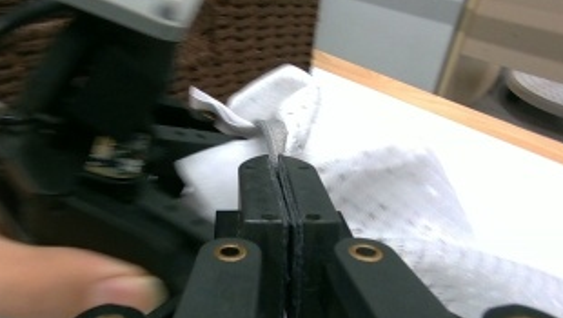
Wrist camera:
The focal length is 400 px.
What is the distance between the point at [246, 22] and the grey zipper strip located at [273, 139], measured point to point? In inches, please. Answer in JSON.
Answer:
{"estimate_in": 9.5}
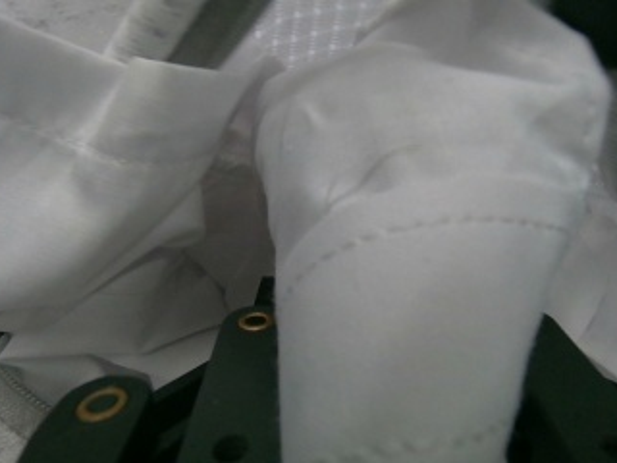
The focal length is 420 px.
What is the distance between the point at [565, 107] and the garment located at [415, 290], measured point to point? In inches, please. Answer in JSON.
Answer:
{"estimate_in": 1.5}
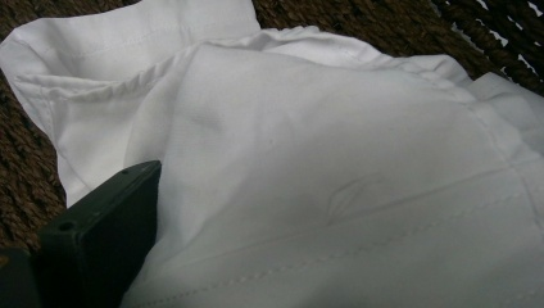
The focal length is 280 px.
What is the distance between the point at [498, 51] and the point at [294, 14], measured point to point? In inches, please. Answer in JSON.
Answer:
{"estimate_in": 3.2}
